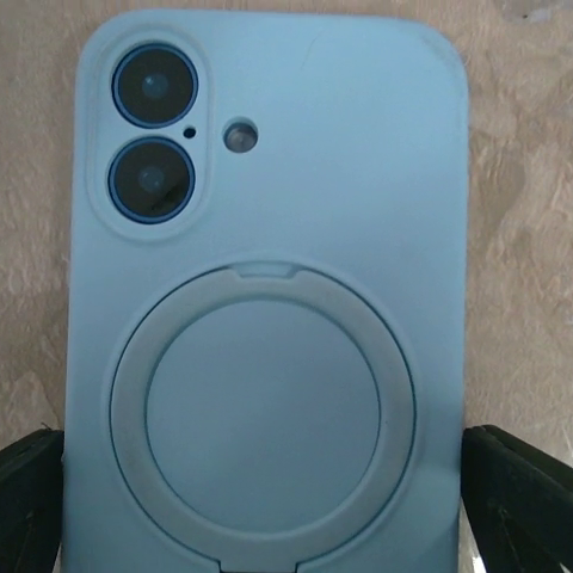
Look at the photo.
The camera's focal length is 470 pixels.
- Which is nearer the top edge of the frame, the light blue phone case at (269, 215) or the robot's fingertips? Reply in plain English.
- The light blue phone case at (269, 215) is nearer the top of the frame than the robot's fingertips.
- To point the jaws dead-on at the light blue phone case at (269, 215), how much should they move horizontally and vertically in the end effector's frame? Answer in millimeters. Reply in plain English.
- The in-plane displacement from the gripper axis to the light blue phone case at (269, 215) amounts to 1 millimeter right and 46 millimeters up.
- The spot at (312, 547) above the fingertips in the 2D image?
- No.
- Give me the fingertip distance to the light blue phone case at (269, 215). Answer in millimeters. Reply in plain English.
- Measured at the fingertips, my distance to the light blue phone case at (269, 215) is 48 millimeters.
